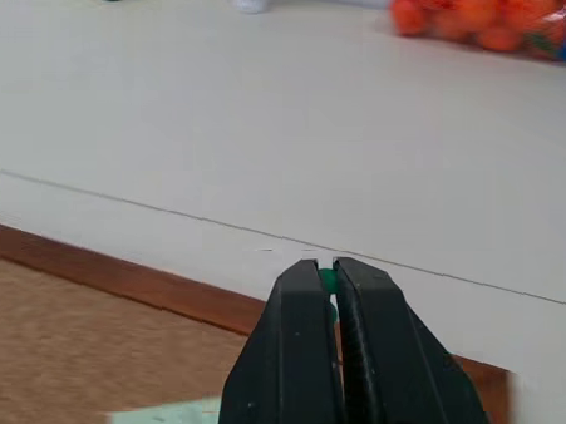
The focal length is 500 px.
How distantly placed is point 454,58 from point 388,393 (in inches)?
17.86

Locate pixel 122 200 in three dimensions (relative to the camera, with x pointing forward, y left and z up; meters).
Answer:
(0.273, 0.089, 0.006)

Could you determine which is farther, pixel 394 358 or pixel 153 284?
pixel 153 284

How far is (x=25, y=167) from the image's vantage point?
292 millimetres

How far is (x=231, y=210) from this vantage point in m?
0.271

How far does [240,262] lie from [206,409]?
85mm

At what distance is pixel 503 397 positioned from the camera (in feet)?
0.556

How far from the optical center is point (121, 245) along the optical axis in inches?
9.64

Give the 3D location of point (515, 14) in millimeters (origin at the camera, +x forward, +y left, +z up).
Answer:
(444, -206, 175)

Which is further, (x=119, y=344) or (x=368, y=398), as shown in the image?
(x=119, y=344)

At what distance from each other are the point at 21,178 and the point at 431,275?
23.2 cm

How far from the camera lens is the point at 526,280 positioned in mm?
239

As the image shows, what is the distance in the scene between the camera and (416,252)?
0.825ft

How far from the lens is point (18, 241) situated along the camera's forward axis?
0.737 ft

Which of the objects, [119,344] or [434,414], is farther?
[119,344]

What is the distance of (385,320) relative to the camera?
73 millimetres

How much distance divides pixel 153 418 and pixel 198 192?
144 mm

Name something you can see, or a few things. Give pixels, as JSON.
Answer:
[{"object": "tiny green pushpin", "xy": [325, 281]}]
